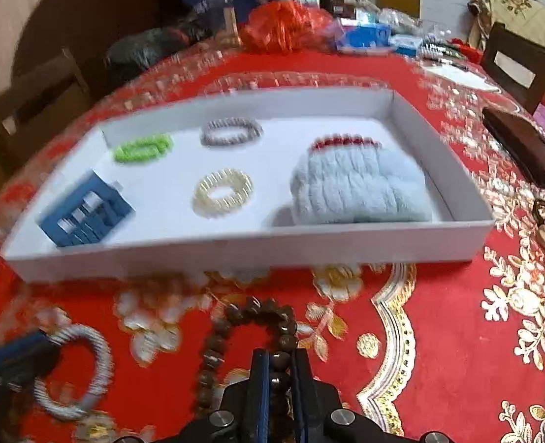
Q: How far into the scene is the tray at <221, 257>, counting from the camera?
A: 16.0 centimetres
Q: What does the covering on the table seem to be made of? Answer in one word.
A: Fabric
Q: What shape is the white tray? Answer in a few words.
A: Rectangular with raised sides
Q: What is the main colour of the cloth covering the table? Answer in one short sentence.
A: The cloth is mainly red.
